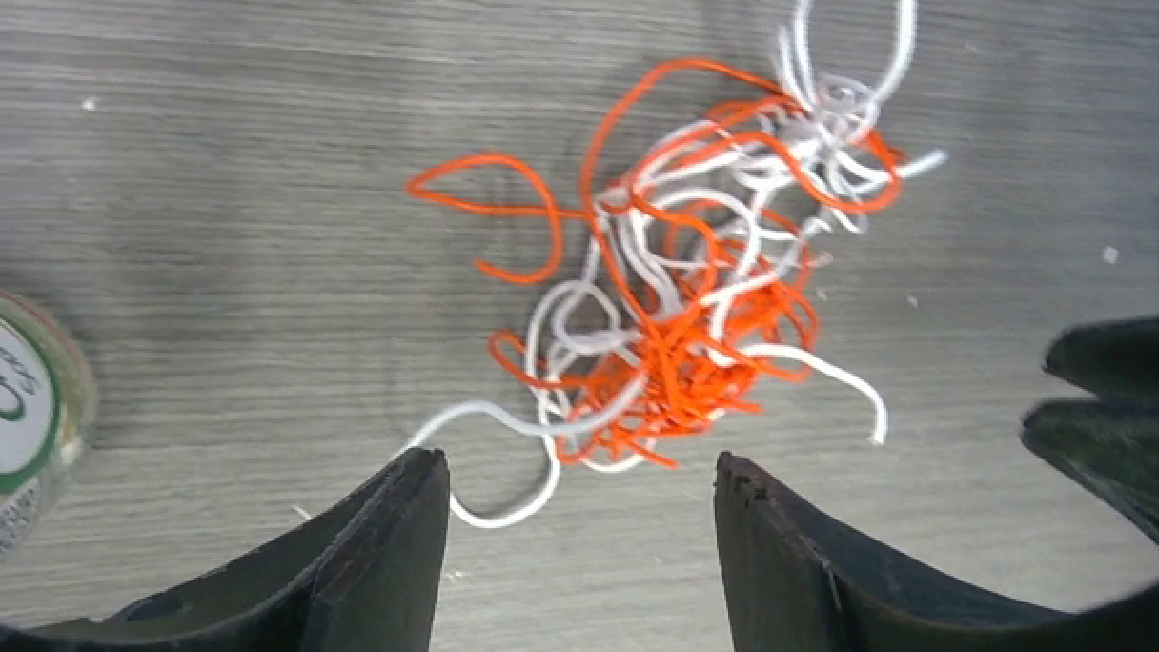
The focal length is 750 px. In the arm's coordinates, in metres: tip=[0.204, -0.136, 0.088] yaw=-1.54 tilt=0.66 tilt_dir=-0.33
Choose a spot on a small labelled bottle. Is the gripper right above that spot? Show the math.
Small labelled bottle: pixel (42, 397)
Spot straight below the gripper: (515, 379)
Offset right in the picture: about -0.105 m
Offset up in the picture: about 0.013 m, ignoring height (the point only appears below the landing spot because of the viewpoint)
Picture right, in the arm's axes = (cos(yaw), sin(yaw)) = (cos(-1.54), sin(-1.54)) = (0.031, -1.000)
Picture up, in the arm's axes = (-sin(yaw), cos(yaw)) = (1.000, 0.031)
Move = offset right * picture right + offset up * picture up = -0.105 * (0.031, -1.000) + 0.013 * (1.000, 0.031) = (0.010, 0.105) m
New position = tip + move = (0.204, -0.136) + (0.010, 0.105) = (0.214, -0.031) m
Distance to move = sqrt(0.010^2 + 0.105^2) = 0.105 m
Lined up (within 0.02 m)? 0.105 >= 0.02, so no
